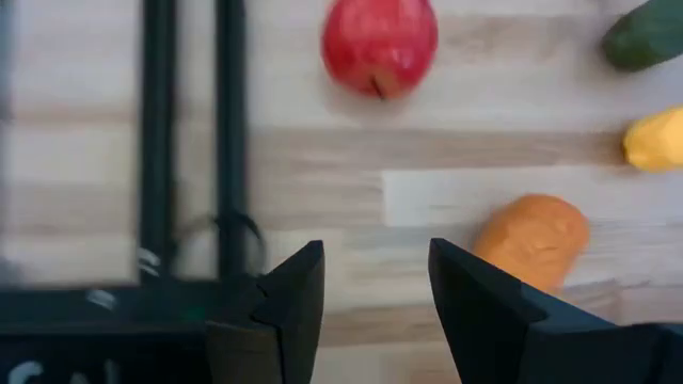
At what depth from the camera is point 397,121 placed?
0.28 m

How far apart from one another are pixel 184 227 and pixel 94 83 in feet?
0.45

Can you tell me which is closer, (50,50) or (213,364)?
(213,364)

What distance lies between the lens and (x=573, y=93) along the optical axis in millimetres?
290

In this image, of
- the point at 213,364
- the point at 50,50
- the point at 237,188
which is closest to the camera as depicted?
the point at 213,364

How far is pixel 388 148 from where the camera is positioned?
27.9 centimetres

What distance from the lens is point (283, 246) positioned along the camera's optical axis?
0.27m

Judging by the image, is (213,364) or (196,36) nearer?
(213,364)

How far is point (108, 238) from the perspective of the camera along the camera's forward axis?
0.26 m

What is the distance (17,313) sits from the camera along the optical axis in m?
0.24

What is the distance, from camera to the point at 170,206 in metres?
0.26

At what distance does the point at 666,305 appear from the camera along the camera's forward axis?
274 millimetres

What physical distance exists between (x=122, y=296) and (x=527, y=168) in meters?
0.32

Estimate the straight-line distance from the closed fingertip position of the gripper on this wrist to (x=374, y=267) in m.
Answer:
0.16

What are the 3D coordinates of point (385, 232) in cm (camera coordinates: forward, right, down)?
(27.2, 3.2, 2.8)

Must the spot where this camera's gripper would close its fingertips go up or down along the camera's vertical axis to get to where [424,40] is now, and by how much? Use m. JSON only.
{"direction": "up", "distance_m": 0.122}

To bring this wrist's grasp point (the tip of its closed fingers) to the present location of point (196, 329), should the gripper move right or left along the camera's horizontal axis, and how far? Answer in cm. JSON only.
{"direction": "left", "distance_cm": 2.6}

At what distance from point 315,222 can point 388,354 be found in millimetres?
115

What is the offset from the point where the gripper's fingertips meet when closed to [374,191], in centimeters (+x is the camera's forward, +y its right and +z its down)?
(16.5, 1.3, -2.2)

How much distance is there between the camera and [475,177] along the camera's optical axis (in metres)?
0.28

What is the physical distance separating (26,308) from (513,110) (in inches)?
15.55

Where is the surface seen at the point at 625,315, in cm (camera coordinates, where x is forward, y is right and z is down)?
(27.2, 22.4, 9.5)

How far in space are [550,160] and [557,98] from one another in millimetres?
54

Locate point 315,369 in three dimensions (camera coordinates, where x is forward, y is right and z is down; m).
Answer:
(0.259, -0.022, 0.131)

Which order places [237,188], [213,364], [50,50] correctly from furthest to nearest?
[50,50]
[237,188]
[213,364]

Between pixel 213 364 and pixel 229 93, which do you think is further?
pixel 229 93

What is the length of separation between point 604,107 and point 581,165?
0.185 feet
